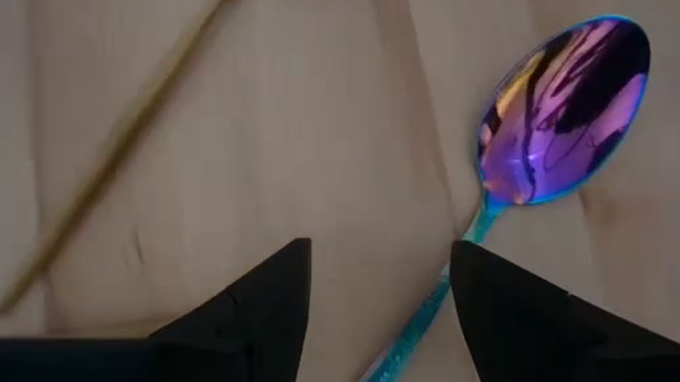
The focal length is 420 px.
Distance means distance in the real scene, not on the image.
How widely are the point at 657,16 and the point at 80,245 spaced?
236 millimetres

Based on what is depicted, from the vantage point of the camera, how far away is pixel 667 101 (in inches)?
6.38

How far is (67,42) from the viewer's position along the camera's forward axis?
0.155m

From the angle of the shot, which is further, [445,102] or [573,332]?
[445,102]

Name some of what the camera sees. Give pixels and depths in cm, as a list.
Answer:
- teal handle [415,334]: 14.4 cm
- iridescent blue-purple spoon [568,107]: 13.1 cm
- gold spoon [145,111]: 15.2 cm

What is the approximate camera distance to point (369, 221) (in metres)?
0.149

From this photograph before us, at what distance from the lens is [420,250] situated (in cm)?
14.8

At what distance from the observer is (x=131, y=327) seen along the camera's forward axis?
14.0cm

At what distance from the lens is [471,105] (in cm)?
15.8

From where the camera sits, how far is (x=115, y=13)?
15.7cm

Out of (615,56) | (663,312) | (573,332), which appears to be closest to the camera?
(573,332)

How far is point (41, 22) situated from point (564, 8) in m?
0.200

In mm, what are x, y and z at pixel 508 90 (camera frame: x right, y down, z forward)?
(57, -34, 141)

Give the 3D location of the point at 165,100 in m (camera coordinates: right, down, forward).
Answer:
(-0.063, -0.033, 0.153)

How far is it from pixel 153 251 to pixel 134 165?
3.1cm

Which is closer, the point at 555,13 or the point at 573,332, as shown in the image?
the point at 573,332

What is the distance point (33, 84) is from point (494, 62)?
0.170 meters

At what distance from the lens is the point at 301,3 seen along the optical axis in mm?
161
